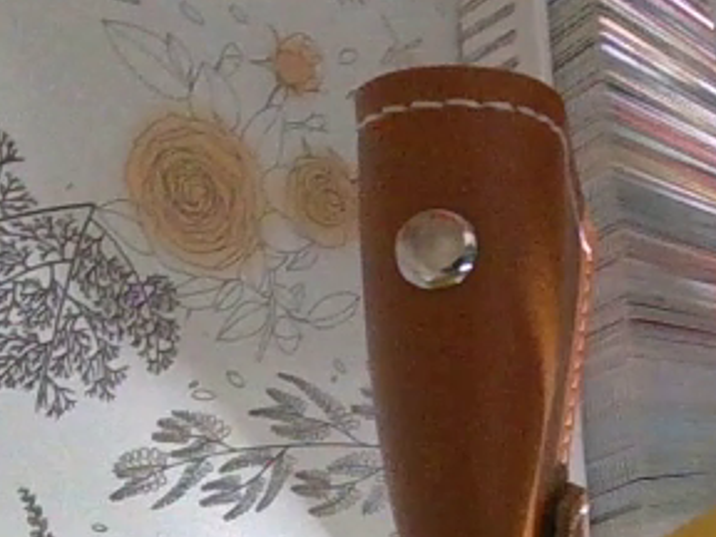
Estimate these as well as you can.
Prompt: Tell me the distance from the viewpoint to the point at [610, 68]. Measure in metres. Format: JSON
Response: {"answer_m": 0.289}

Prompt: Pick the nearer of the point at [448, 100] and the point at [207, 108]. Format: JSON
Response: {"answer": "point at [448, 100]"}

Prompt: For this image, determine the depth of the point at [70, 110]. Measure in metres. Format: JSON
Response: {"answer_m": 0.224}

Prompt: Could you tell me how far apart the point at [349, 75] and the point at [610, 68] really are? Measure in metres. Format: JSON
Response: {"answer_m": 0.078}

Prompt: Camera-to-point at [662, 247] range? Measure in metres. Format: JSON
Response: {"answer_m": 0.287}

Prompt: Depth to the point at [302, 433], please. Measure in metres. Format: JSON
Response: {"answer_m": 0.248}

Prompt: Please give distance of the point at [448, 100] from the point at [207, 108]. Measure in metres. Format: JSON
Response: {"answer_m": 0.176}

